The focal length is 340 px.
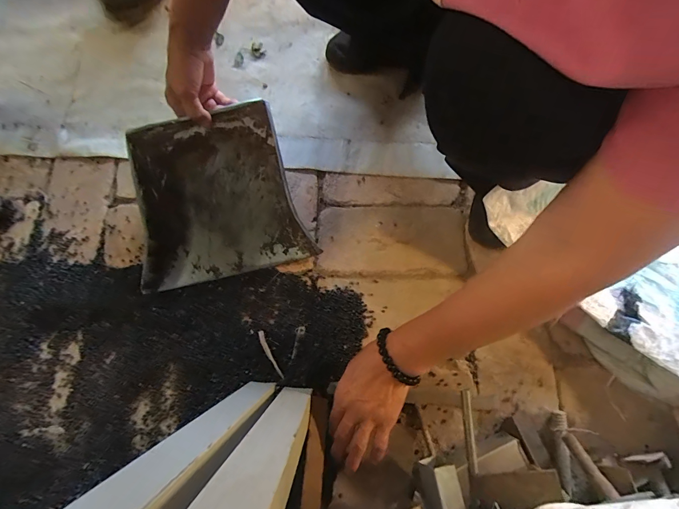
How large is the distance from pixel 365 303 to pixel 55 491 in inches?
18.63

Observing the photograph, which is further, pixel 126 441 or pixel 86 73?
pixel 86 73

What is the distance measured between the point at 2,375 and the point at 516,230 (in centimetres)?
76.1

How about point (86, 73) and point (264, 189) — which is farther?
point (86, 73)

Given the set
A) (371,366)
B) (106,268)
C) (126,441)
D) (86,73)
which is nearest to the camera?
(371,366)

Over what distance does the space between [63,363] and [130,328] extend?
0.105m

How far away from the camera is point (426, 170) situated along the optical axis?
22.10 inches

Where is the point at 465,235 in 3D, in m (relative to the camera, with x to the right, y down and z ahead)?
(0.201, -0.030, 0.533)

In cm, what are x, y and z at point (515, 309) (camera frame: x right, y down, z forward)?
(15.5, 4.9, 29.6)

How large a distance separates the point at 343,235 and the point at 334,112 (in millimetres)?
225

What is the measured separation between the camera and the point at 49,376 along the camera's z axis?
0.478 m

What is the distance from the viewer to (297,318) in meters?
0.495

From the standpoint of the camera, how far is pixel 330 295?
1.664ft

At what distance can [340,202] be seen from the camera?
0.548 m

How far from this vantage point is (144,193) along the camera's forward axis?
48.8cm

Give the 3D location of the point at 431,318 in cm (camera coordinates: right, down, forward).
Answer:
(10.0, 7.0, 36.6)

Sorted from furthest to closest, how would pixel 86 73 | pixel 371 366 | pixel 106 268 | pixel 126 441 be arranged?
pixel 86 73 > pixel 106 268 > pixel 126 441 > pixel 371 366

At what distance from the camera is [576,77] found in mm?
166

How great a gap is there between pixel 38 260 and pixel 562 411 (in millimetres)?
803

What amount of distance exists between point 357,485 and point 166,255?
40.8cm

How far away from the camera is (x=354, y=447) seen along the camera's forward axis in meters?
0.391

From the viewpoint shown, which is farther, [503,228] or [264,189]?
[264,189]

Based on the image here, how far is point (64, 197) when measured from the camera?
0.551 metres
